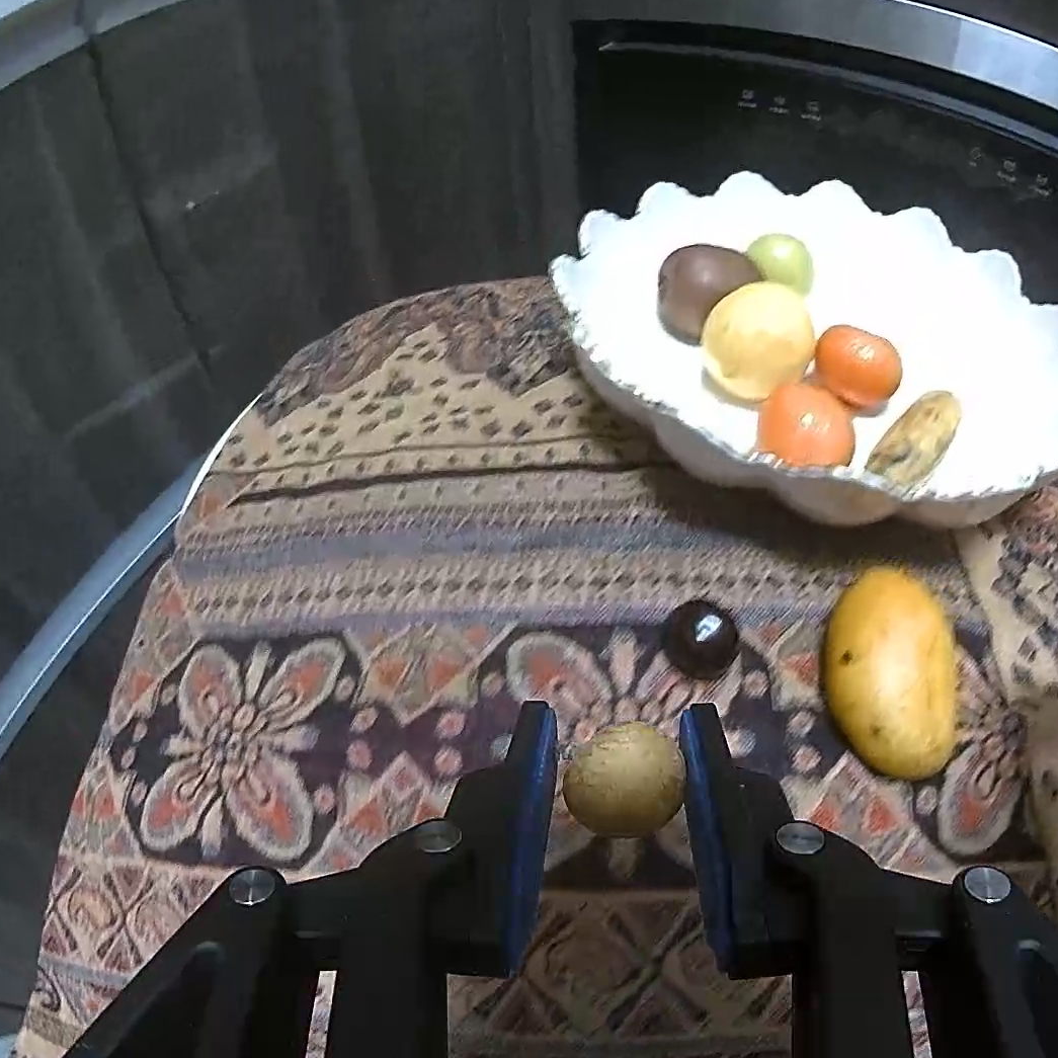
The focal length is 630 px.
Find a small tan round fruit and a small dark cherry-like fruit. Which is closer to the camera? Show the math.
Small tan round fruit: at (625, 779), depth ≈ 10.5 cm
Small dark cherry-like fruit: at (701, 639), depth ≈ 21.3 cm
Depths: 10.5 < 21.3
Closer to the camera: small tan round fruit
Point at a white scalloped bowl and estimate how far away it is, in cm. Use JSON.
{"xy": [1010, 381], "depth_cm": 28.8}
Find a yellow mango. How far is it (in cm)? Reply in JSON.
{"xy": [890, 671], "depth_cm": 19.0}
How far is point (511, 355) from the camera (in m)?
0.345
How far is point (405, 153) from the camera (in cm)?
40.4
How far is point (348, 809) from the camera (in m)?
0.191
